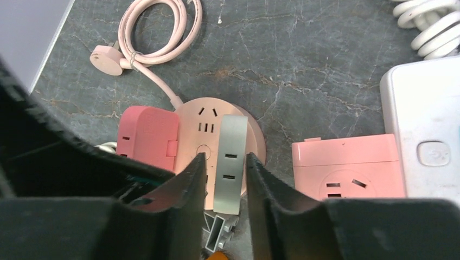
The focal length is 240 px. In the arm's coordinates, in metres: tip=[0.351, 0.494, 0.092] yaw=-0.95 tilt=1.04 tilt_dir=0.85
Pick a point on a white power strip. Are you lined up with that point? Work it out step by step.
White power strip: at (419, 84)
Spot straight below the gripper: (226, 157)
Offset right in the picture ≈ 0.118 m
Offset up in the picture ≈ 0.046 m
Picture right, in the arm's axes = (cos(yaw), sin(yaw)) = (cos(-0.95), sin(-0.95)) = (0.582, -0.813)
Picture up, in the arm's axes = (-sin(yaw), cos(yaw)) = (0.813, 0.582)
Move = offset right × picture right + offset up × picture up = 0.118 × (0.582, -0.813) + 0.046 × (0.813, 0.582) = (0.106, -0.069) m
New position = tip + move = (0.351, 0.494) + (0.106, -0.069) = (0.457, 0.425) m
Length of the move = √(0.106² + (-0.069)²) = 0.126 m
Lined up (within 0.02 m)? 0.126 ≥ 0.02, so no
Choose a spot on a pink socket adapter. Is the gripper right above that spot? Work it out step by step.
Pink socket adapter: at (345, 167)
Spot straight below the gripper: (226, 157)
Offset right in the picture ≈ 0.070 m
Offset up in the picture ≈ -0.007 m
Picture right, in the arm's axes = (cos(yaw), sin(yaw)) = (cos(-0.95), sin(-0.95)) = (0.582, -0.813)
Picture up, in the arm's axes = (-sin(yaw), cos(yaw)) = (0.813, 0.582)
Move = offset right × picture right + offset up × picture up = 0.070 × (0.582, -0.813) + (-0.007) × (0.813, 0.582) = (0.035, -0.061) m
New position = tip + move = (0.351, 0.494) + (0.035, -0.061) = (0.386, 0.433) m
Length of the move = √(0.035² + (-0.061)²) = 0.070 m
Lined up (within 0.02 m)? 0.070 ≥ 0.02, so no
